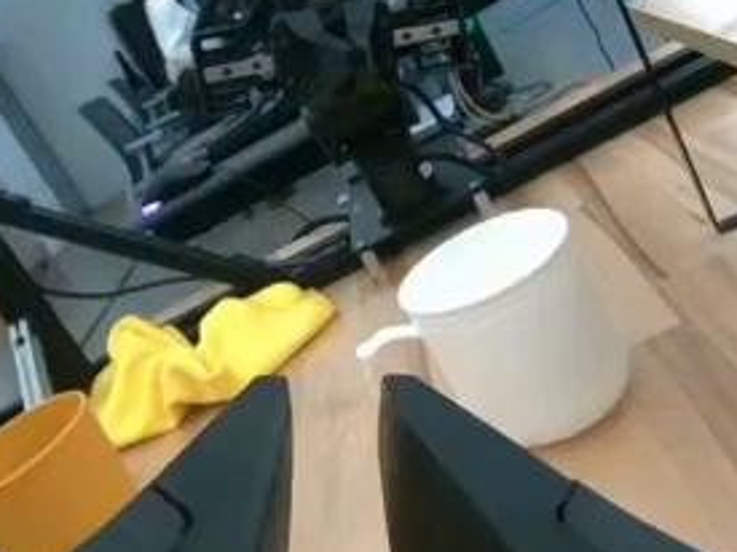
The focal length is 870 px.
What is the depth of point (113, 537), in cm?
6.6
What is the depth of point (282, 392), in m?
0.101
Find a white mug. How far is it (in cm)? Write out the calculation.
Location: (499, 304)
Edge pixels: (415, 262), (629, 375)
Span in the image = √((629 − 415)² + (375 − 262)²) = 242 px
Actual span ≈ 11.5 cm
Depth = focal length × actual span ÷ span in the image = 870 × 11.5 ÷ 242 = 41.3 cm
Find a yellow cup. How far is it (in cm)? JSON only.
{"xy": [41, 483], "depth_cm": 40.7}
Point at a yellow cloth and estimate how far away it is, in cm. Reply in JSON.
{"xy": [167, 376], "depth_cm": 67.5}
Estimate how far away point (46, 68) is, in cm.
492.4
